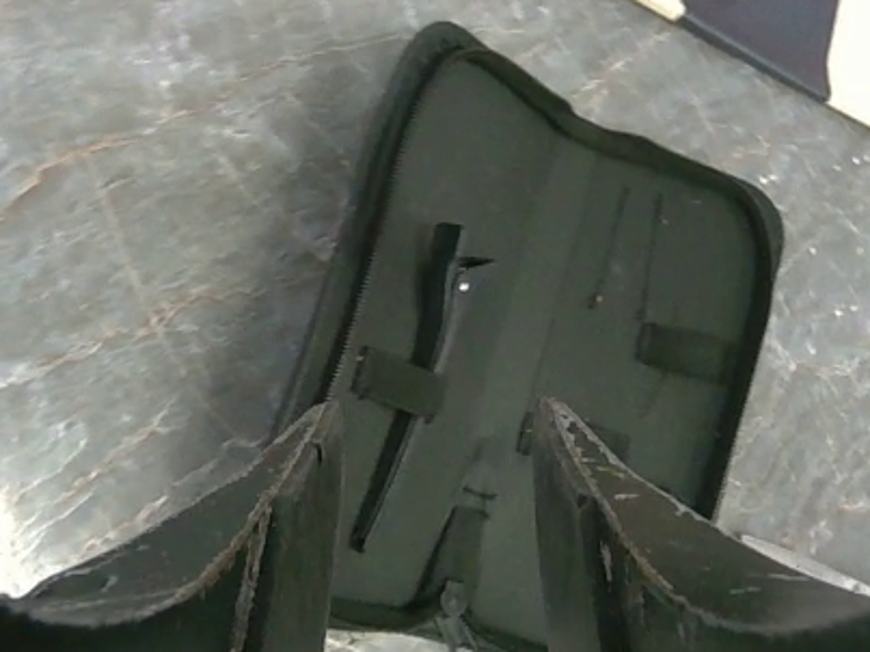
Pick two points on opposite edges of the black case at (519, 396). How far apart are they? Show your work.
Actual span ~ 21.2 cm
Edge pixels: (444, 639), (602, 130)
Apparent span = sqrt((602 - 444)**2 + (639 - 130)**2) = 533 px
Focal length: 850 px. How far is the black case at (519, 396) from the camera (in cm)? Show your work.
Distance from the camera = focal length * actual span / apparent span = 850 * 21.2 / 533 = 33.8 cm
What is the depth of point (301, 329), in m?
0.311
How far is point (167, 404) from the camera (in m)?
0.292
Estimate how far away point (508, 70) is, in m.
0.319
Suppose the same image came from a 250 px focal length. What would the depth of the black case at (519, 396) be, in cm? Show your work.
Distance from the camera = focal length * actual span / apparent span = 250 * 21.2 / 533 = 9.9 cm
